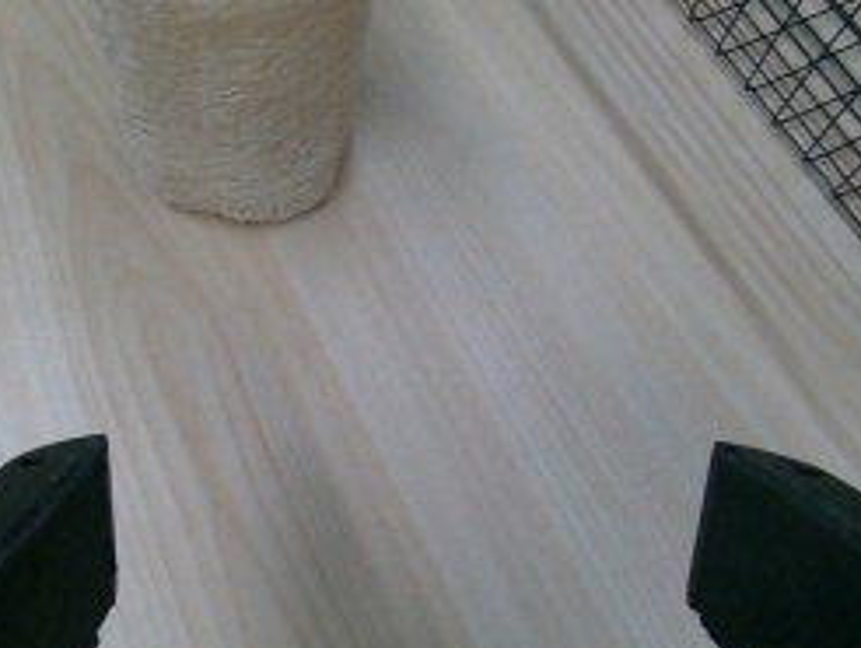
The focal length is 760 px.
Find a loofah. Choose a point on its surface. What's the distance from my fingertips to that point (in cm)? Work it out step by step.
Where the fingertips would meet: at (387, 464), depth ~ 11.2 cm
Loofah: at (232, 71), depth ~ 15.3 cm
Ahead = object depth - fingertip depth = 15.3 - 11.2 = 4.1 cm
Right of the fingertips ~ -2.8 cm
Down from the fingertips ~ -7.7 cm
Distance = sqrt(ahead**2 + right**2 + down**2) = sqrt(4.1**2 + (-2.8)**2 + (-7.7)**2) = 9.2 cm
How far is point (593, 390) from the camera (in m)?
0.181
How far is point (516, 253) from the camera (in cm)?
19.4
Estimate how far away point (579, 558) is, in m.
0.169
